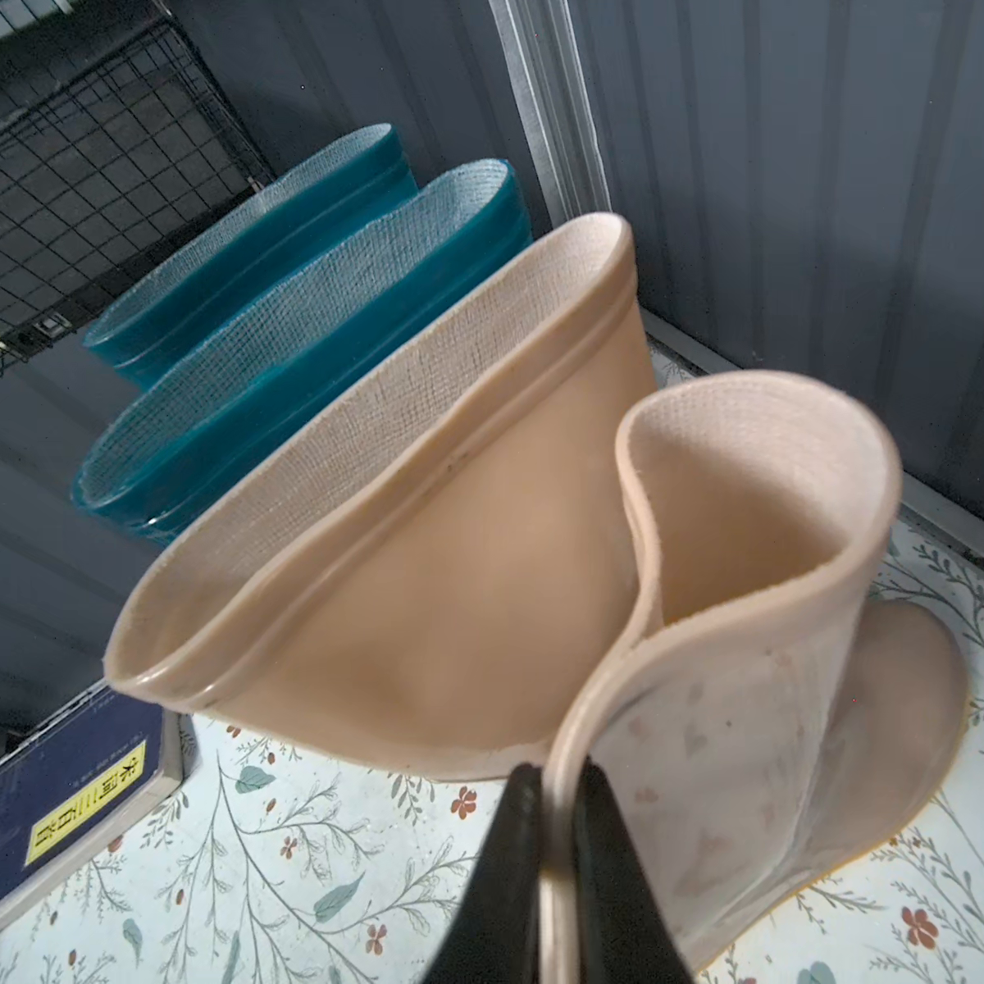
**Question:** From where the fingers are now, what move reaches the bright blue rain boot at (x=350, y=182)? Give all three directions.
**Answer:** 0.102 m to the left, 0.090 m up, 0.227 m forward.

